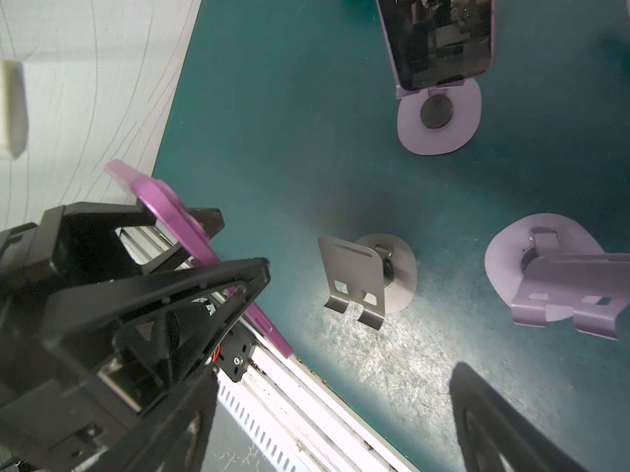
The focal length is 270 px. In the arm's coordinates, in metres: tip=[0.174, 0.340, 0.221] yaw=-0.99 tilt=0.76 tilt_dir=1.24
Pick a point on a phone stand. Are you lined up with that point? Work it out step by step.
Phone stand: pixel (553, 274)
Where the gripper would land if lowered vertically: (433, 300)
Error right in the image ≈ 0.082 m
Error up in the image ≈ 0.031 m
Image right, in the arm's axes = (cos(yaw), sin(yaw)) = (cos(-0.99), sin(-0.99)) = (0.549, -0.836)
Image up, in the arm's axes = (-sin(yaw), cos(yaw)) = (0.836, 0.549)
Move = error right · image right + error up · image up = 0.082 · (0.549, -0.836) + 0.031 · (0.836, 0.549) = (0.071, -0.052) m
New position = tip + move = (0.174, 0.340) + (0.071, -0.052) = (0.245, 0.288) m
Distance to move = √(0.071² + (-0.052)²) = 0.088 m
Lined up (within 0.02 m)? 0.088 ≥ 0.02, so no
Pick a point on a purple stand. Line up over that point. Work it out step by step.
Purple stand: pixel (148, 189)
Where the gripper would land if lowered vertically: (433, 300)
Error right in the image ≈ -0.061 m
Error up in the image ≈ 0.065 m
Image right, in the arm's axes = (cos(yaw), sin(yaw)) = (cos(-0.99), sin(-0.99)) = (0.549, -0.836)
Image up, in the arm's axes = (-sin(yaw), cos(yaw)) = (0.836, 0.549)
Move = error right · image right + error up · image up = -0.061 · (0.549, -0.836) + 0.065 · (0.836, 0.549) = (0.021, 0.087) m
New position = tip + move = (0.174, 0.340) + (0.021, 0.087) = (0.195, 0.427) m
Distance to move = √(0.021² + 0.087²) = 0.089 m
Lined up already (within 0.02 m)? 0.089 ≥ 0.02, so no
